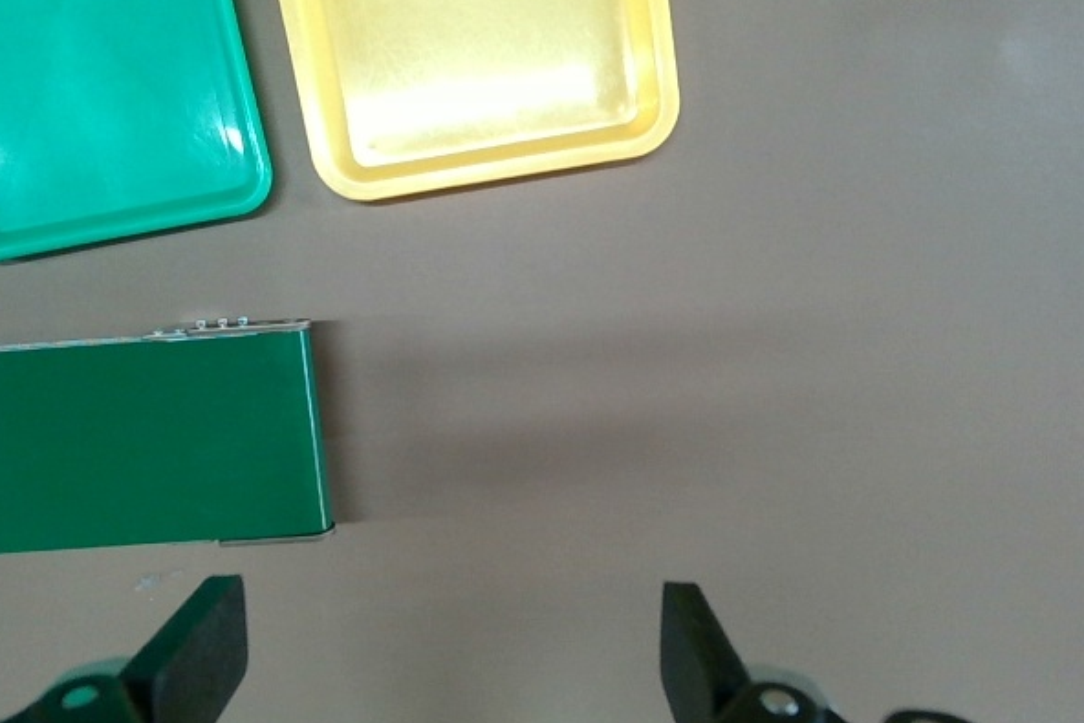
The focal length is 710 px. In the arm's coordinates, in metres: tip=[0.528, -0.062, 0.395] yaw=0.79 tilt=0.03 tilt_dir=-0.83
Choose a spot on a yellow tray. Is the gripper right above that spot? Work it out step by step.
Yellow tray: pixel (478, 41)
Where the gripper would land: (488, 344)
Offset right in the image ≈ -0.003 m
Offset up in the image ≈ 0.223 m
Image right, in the arm's axes = (cos(yaw), sin(yaw)) = (cos(0.79), sin(0.79)) = (0.704, 0.710)
Image up, in the arm's axes = (-sin(yaw), cos(yaw)) = (-0.710, 0.704)
Move = offset right × image right + offset up × image up = -0.003 × (0.704, 0.710) + 0.223 × (-0.710, 0.704) = (-0.160, 0.155) m
Target = tip + move = (0.528, -0.062) + (-0.160, 0.155) = (0.368, 0.093) m
Length of the move = √((-0.160)² + 0.155²) = 0.223 m
Lined up (within 0.02 m)? 0.223 ≥ 0.02, so no
